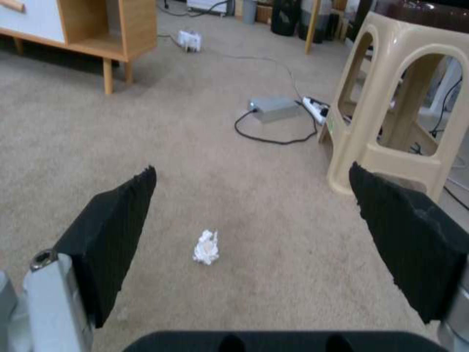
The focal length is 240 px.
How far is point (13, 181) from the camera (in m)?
0.68
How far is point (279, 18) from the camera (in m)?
2.90
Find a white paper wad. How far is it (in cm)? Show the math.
Pixel: (206, 247)
Opposite edges: (195, 245), (218, 249)
Span in pixels = sqrt((218 - 195)**2 + (249 - 245)**2) = 23 px
Physical span ~ 5.5 cm
Distance from the camera = focal length * physical span / span in pixels = 240 * 5.5 / 23 = 57.4 cm
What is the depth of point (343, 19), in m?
3.14
